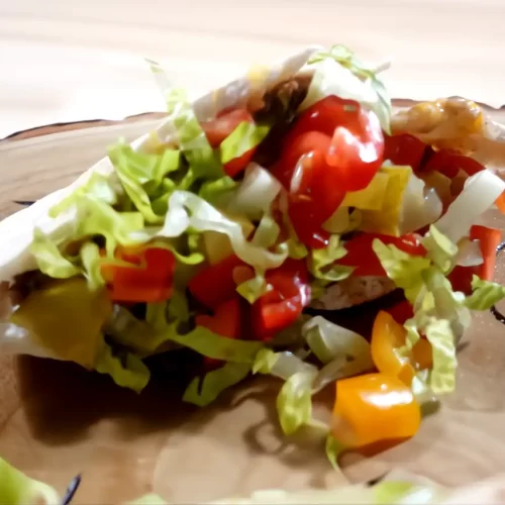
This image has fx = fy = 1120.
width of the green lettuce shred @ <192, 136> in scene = 6 mm
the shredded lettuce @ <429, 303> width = 12 mm
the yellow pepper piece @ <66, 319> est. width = 18 mm
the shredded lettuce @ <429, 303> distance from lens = 252 mm
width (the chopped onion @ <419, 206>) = 9 mm
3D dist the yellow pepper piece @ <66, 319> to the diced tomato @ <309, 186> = 60 mm
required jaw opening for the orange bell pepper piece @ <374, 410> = 15 mm
